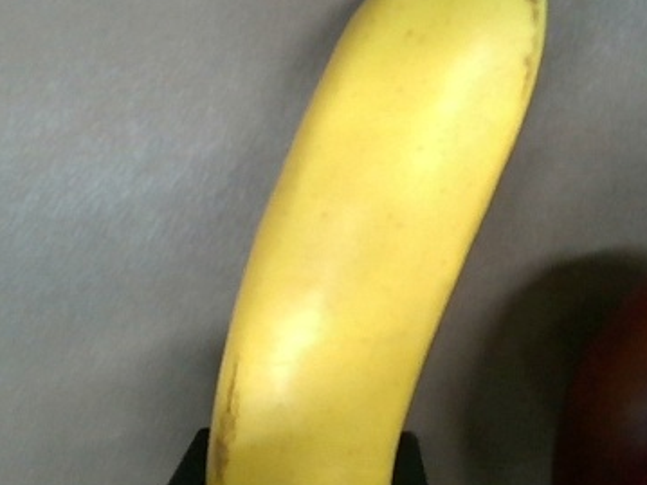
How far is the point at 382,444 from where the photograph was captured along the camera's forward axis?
11.9 centimetres

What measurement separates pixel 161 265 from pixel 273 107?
0.044m

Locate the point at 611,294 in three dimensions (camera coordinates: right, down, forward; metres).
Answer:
(0.064, 0.012, 0.152)

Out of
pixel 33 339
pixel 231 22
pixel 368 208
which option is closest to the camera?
pixel 368 208

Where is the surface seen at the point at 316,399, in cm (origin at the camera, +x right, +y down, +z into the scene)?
(-0.1, 2.5, 11.3)

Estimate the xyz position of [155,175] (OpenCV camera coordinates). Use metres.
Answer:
(-0.037, -0.015, 0.156)

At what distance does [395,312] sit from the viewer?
0.112m

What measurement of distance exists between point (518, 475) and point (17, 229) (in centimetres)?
13.0

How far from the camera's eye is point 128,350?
16.6 centimetres

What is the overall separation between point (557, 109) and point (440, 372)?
0.064m

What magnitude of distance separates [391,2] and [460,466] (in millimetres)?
108

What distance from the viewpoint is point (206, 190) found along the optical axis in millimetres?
156

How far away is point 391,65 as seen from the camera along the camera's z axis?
0.107m

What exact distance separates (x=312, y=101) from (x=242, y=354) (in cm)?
4.4

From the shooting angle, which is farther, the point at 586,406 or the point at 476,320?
the point at 476,320

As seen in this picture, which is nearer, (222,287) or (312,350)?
(312,350)

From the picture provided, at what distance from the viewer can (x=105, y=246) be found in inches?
6.32

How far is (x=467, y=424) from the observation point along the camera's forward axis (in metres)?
0.163

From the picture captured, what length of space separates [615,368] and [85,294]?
11.5 centimetres

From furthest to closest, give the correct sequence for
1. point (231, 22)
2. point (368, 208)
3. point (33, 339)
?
point (33, 339)
point (231, 22)
point (368, 208)

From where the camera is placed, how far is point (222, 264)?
159 mm

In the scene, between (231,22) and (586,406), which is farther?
(231,22)

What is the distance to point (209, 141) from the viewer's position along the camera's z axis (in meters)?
0.153
